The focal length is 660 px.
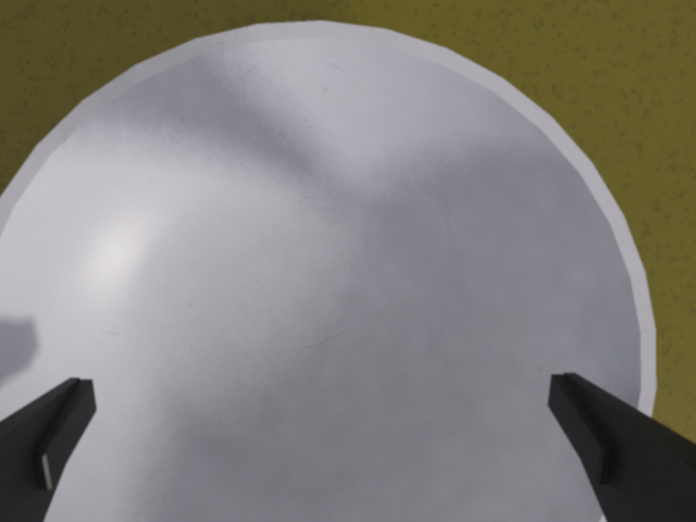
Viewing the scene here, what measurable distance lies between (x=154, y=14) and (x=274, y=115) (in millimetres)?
41

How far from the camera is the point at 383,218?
0.157m

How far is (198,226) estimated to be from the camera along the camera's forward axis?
152mm

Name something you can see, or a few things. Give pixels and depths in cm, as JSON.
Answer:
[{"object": "bowl", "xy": [308, 288], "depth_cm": 15.7}]

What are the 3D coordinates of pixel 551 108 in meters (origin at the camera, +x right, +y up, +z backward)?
(0.049, 0.037, -0.162)

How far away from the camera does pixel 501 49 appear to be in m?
0.159

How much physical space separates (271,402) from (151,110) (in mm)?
74

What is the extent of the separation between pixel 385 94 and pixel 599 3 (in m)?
0.063

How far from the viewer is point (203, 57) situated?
0.120 m

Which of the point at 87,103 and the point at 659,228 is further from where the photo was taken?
the point at 659,228

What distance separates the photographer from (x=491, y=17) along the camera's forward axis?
0.158m

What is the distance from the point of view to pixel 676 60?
0.534 ft

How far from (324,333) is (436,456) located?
0.040 meters

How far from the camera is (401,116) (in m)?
0.140

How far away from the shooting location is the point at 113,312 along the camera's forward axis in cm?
14.9

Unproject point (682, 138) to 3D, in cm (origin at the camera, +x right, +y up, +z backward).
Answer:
(8.1, 3.0, -16.5)
